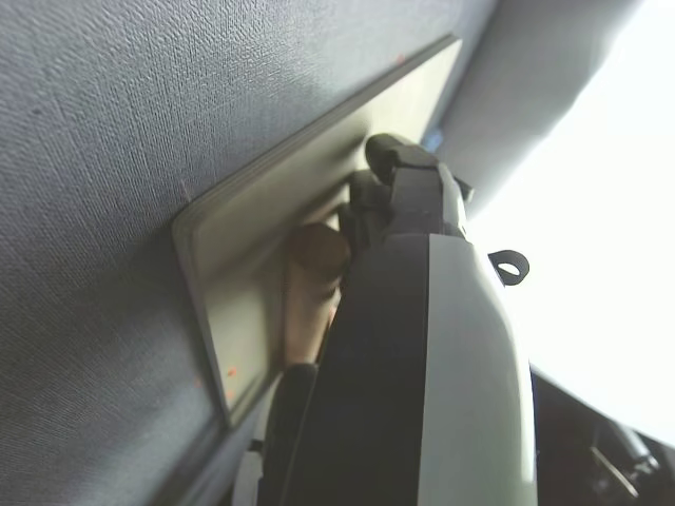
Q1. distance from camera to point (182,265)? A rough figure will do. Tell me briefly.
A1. Close to 11 centimetres.

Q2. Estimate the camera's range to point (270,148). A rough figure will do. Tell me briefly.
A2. Roughly 12 centimetres.

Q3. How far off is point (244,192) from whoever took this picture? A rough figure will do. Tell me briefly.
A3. Approximately 11 centimetres.

